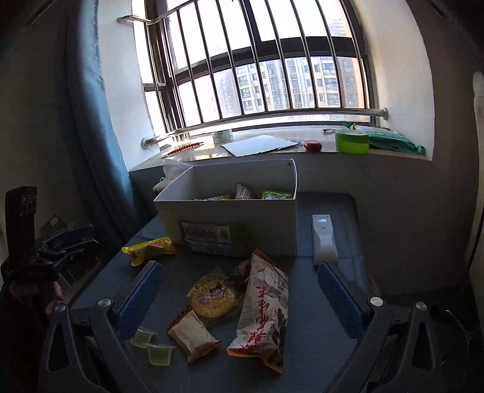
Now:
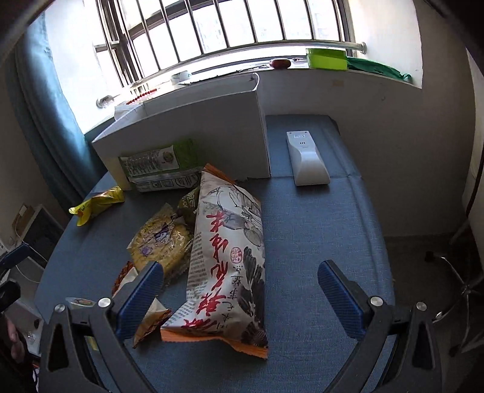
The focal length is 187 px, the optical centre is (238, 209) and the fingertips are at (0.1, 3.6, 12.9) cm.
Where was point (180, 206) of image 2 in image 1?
[233, 273]
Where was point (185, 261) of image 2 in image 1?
[234, 311]
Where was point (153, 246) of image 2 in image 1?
[209, 298]
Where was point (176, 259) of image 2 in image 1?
[228, 309]
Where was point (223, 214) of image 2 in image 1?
[266, 287]
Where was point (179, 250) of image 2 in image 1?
[231, 303]
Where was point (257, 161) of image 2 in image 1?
[289, 244]
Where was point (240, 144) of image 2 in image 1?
[279, 232]
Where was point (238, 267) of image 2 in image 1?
[274, 319]
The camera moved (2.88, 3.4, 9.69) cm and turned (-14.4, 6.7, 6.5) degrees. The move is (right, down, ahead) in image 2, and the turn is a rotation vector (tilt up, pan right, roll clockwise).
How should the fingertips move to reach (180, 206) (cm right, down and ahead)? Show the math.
In image 1: (233, 273)
Lens distortion: too large to triangulate
Depth by eye ≈ 19.7 cm
Right of the camera ≈ -6.4 cm
Down from the camera ≈ -0.3 cm
From the fingertips = (right, down, depth) - fingertips = (-6.4, -0.3, 19.7) - (0.1, 3.6, 12.9) = (-6.5, -3.9, 6.8) cm
Would the fingertips close on that exact spot? no
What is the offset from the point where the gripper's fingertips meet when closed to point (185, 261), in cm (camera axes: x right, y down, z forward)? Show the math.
In image 1: (234, 311)
Lens distortion: too large to triangulate
Depth by eye ≈ 17.5 cm
Right of the camera ≈ -5.3 cm
Down from the camera ≈ 5.2 cm
From the fingertips = (right, down, depth) - fingertips = (-5.3, 5.2, 17.5) - (0.1, 3.6, 12.9) = (-5.4, 1.6, 4.6) cm
Would the fingertips close on that exact spot? no
